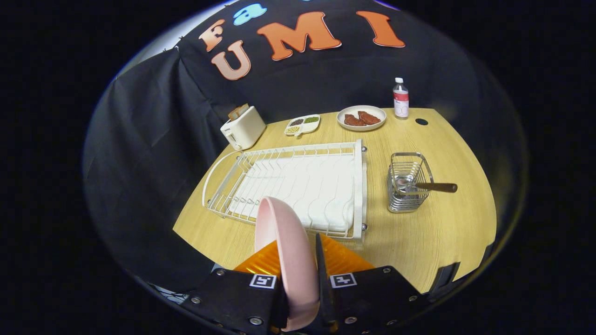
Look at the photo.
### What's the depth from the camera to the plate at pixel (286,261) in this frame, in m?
Approximately 0.08 m.

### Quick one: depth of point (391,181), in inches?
Approximately 9 in.

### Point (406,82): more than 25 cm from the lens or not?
Yes.

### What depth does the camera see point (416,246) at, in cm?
Approximately 19 cm.

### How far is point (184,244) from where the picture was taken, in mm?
Approximately 648 mm.

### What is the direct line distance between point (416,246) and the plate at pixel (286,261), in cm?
Approximately 26 cm.

